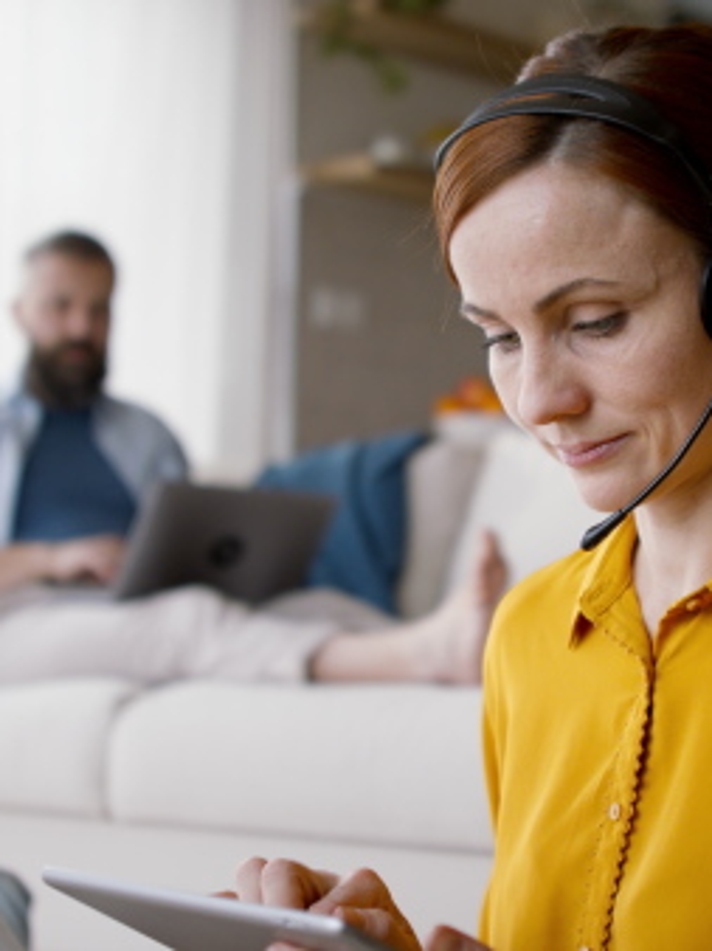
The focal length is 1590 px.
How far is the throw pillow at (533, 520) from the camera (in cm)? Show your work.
Edge pixels: (505, 431), (451, 591)
True size: about 30.0 cm
Size in pixels = sqrt((505 - 451)^2 + (591 - 431)^2) = 169 px
Distance from the camera = focal length * true size / size in pixels = 1590 * 30.0 / 169 = 282.2 cm
